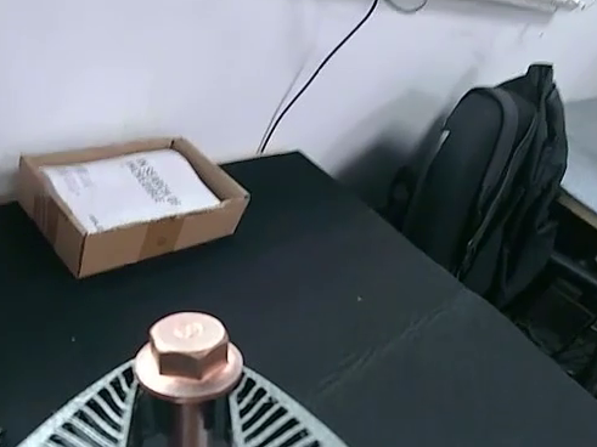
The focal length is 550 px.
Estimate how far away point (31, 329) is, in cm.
41.3
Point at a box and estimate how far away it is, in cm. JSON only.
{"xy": [93, 253], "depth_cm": 44.8}
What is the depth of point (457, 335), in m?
0.620
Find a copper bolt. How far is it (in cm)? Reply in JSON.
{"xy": [187, 365], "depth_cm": 10.8}
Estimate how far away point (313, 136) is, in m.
0.807
